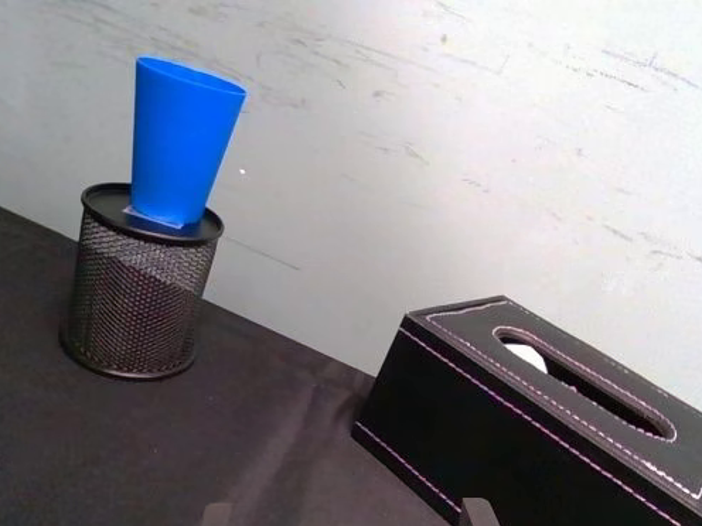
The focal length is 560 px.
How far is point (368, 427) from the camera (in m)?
0.36
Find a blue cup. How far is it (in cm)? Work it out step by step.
Position in the image: (186, 106)
Edges: (134, 133), (221, 160)
Apparent size = √((221 − 134)² + (160 − 133)²) = 91 px
Real size ≈ 5.0 cm
Depth = focal length × real size / apparent size = 560 × 5.0 / 91 = 30.8 cm
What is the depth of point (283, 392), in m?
0.39
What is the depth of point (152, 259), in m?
0.31
